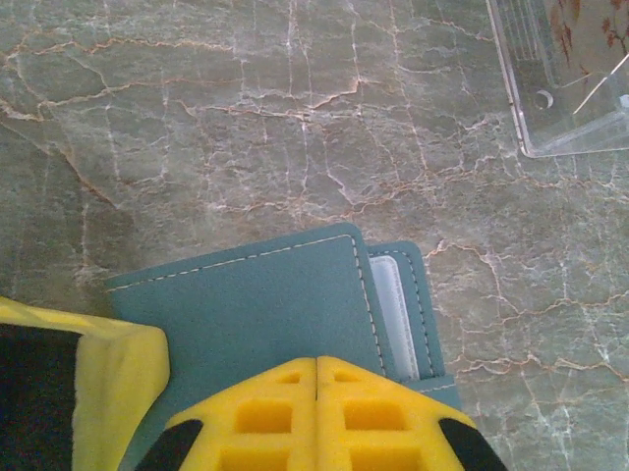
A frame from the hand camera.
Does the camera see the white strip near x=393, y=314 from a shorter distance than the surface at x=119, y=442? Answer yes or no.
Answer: No
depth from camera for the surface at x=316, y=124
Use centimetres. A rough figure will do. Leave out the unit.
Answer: 12
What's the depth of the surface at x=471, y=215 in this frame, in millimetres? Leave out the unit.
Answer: 123
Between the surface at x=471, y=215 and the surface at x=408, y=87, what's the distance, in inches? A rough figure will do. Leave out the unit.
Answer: 2
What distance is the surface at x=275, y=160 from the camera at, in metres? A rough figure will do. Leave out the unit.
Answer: 0.12
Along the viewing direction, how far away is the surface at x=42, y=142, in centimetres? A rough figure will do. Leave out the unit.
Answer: 11
